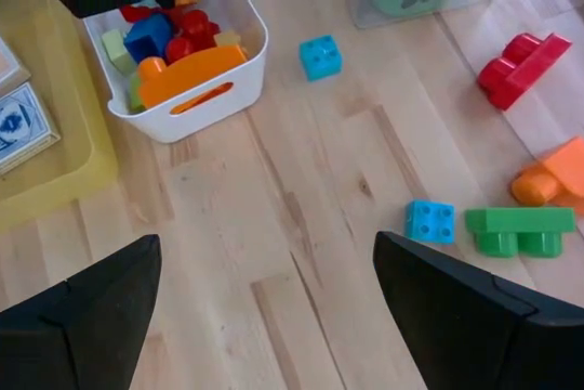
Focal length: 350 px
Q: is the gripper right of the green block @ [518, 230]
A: No.
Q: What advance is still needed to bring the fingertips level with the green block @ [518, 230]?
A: About 14.3 cm.
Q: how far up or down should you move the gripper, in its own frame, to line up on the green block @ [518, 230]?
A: 6.5 cm down.
